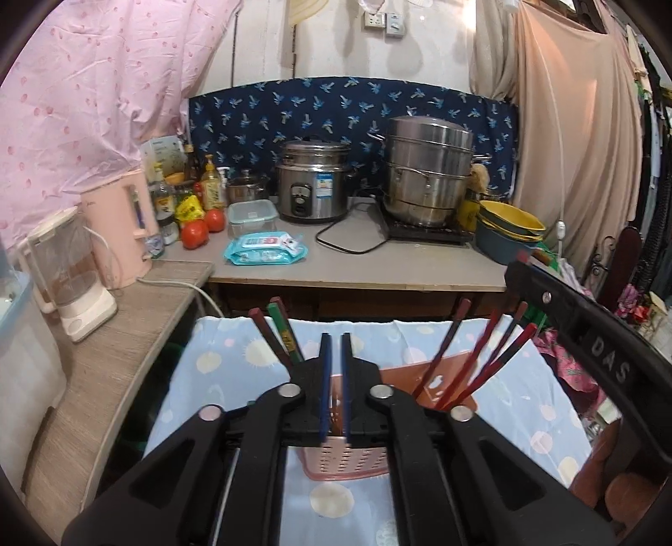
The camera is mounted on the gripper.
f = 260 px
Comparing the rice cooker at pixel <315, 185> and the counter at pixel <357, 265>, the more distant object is the rice cooker.
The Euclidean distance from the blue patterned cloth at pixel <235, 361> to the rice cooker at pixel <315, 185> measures 56.1 cm.
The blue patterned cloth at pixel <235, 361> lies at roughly 37.6 cm from the camera.
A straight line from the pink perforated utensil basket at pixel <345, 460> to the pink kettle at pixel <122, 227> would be 58.9 cm long.
